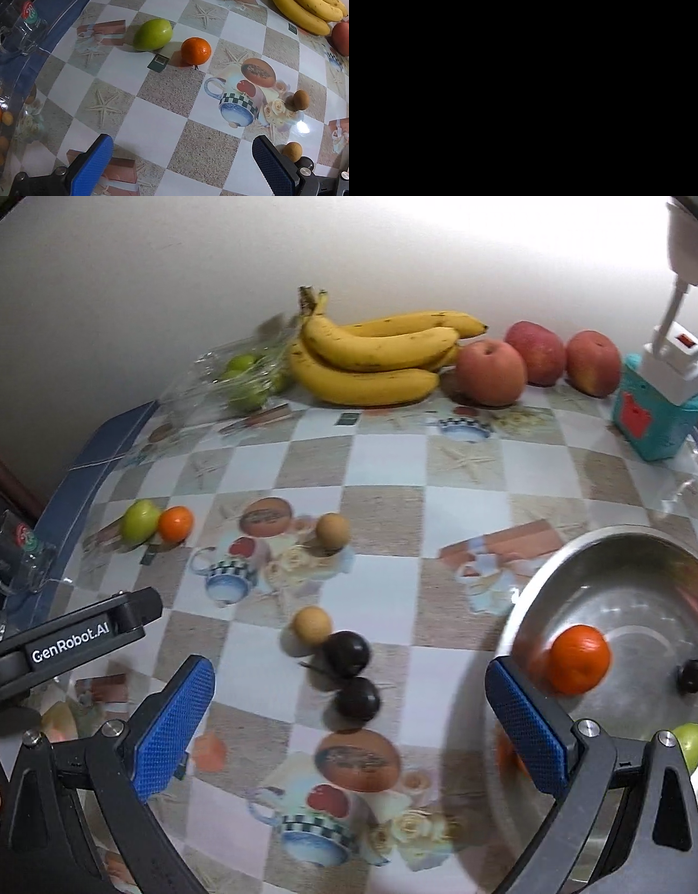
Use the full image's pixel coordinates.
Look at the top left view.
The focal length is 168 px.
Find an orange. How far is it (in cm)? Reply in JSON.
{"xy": [195, 50], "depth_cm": 18.7}
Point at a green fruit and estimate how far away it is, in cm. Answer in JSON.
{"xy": [152, 34], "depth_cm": 19.2}
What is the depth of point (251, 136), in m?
0.179
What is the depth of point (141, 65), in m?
0.212
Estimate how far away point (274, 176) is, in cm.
7.4
